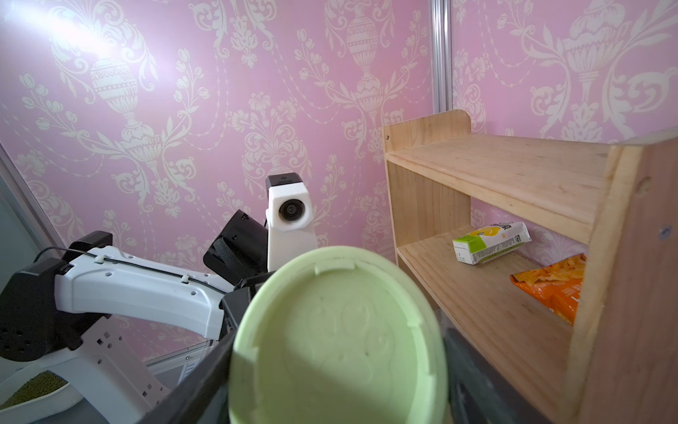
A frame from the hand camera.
Operator: Compute the offset of the pale green lid from the fingertips (where they meet when closed) in the camera frame, x right, y down, z forward, in m.
Robot: (0.010, 0.004, -0.015)
